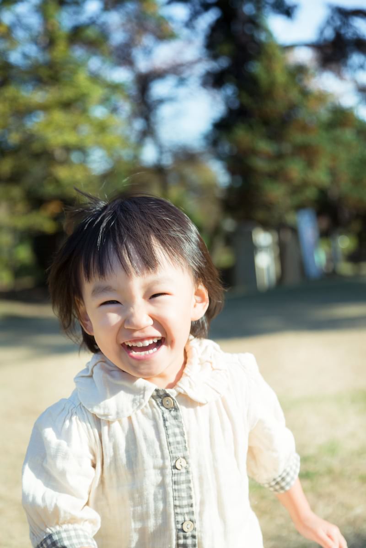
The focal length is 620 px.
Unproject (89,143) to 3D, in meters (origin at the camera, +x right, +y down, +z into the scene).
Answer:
(-1.73, -2.43, 11.49)

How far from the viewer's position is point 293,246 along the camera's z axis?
14.8 meters

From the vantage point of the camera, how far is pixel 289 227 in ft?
48.1

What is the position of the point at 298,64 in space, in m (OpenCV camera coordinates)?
(2.53, -4.60, 13.55)

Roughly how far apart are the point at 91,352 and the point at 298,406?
2.06 meters

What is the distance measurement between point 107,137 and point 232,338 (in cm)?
679

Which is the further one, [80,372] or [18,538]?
[18,538]

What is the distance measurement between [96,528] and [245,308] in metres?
7.51

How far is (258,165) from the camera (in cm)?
1327

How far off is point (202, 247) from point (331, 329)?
495 centimetres

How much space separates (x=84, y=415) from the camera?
1.26m

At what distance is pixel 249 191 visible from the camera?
44.8 ft

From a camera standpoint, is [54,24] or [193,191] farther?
[193,191]

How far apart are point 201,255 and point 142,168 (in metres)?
15.5

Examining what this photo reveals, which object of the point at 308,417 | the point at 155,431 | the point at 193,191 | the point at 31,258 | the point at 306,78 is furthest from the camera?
the point at 193,191

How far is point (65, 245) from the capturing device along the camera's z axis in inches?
54.6

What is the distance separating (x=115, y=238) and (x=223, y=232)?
51.0ft

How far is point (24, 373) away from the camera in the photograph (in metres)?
4.99

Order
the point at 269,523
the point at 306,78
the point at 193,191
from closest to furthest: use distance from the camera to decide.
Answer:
the point at 269,523 < the point at 306,78 < the point at 193,191

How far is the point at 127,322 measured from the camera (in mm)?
1240

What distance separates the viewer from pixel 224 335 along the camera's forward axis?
6.22 m

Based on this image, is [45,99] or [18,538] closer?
[18,538]

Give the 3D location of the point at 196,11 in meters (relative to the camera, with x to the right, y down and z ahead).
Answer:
(0.28, -5.67, 13.34)
